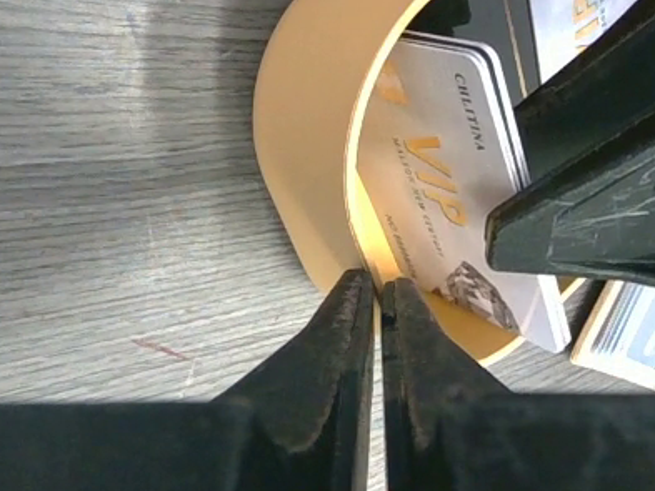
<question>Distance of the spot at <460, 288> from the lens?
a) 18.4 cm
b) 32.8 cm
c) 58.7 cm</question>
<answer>a</answer>
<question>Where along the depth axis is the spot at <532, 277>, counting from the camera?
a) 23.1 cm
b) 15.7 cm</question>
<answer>b</answer>
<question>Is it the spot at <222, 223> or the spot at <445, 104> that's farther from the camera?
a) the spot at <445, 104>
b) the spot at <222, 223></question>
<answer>b</answer>
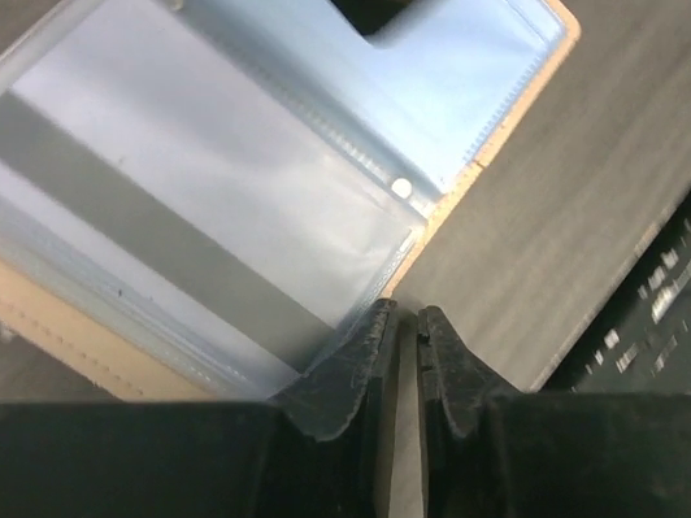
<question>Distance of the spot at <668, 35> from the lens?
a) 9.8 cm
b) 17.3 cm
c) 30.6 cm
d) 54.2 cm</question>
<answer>b</answer>
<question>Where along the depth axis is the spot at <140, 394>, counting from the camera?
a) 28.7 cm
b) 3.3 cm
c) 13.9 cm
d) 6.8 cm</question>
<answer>c</answer>
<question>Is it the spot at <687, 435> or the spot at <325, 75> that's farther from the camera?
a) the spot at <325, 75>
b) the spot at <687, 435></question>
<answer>a</answer>
